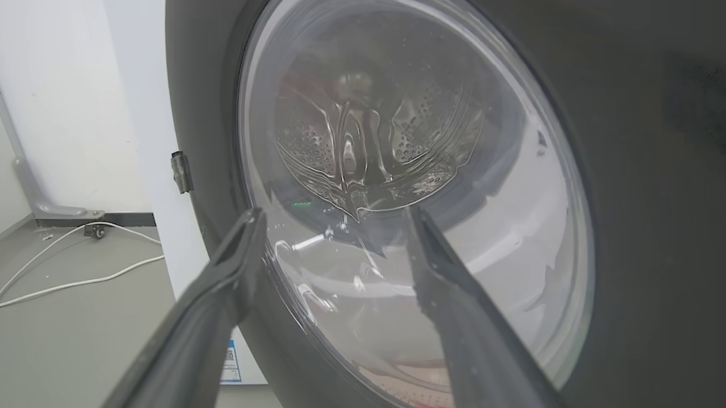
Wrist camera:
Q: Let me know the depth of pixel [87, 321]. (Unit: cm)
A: I'd say 75.0 cm.
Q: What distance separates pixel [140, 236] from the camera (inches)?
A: I'd say 41.3 in.
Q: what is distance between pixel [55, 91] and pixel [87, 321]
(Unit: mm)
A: That's roughly 622 mm.
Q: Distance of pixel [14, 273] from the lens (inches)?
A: About 34.2 in.
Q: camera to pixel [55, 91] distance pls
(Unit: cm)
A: I'd say 86.5 cm.
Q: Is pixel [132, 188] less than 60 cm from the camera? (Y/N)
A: N
